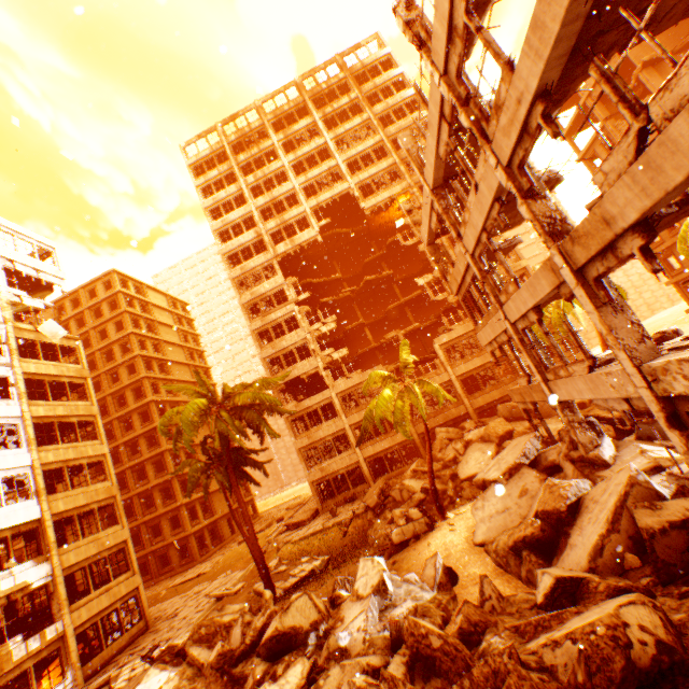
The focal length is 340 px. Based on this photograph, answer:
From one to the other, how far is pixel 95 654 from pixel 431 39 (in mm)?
32076

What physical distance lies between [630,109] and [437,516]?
18170mm

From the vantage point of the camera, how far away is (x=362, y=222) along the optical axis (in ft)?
135

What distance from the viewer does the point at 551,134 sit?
6.56m

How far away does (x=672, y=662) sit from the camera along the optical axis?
4098 millimetres

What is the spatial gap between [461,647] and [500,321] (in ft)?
34.4

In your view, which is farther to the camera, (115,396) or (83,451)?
(115,396)

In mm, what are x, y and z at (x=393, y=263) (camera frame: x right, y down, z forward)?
(5883, -9762, 41375)

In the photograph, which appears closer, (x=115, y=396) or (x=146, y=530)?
(x=146, y=530)

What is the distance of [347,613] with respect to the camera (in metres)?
9.29

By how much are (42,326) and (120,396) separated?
4292cm

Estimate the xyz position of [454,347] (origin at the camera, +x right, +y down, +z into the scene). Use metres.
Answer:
(12.32, 0.30, 38.47)

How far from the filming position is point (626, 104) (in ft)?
16.3

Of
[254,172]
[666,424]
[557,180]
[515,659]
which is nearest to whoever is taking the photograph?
[515,659]

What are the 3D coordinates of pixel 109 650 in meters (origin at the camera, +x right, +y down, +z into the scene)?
(-13.25, 17.25, 19.41)

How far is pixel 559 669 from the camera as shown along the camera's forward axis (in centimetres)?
426

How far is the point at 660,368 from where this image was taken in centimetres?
651

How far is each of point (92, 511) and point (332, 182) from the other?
36.2 m

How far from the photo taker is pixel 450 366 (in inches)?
1164

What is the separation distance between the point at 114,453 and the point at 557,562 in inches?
1939

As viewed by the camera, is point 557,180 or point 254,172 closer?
point 557,180

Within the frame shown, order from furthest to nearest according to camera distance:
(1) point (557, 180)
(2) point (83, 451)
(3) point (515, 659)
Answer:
(2) point (83, 451), (1) point (557, 180), (3) point (515, 659)

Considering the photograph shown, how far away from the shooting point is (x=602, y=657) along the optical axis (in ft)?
12.7
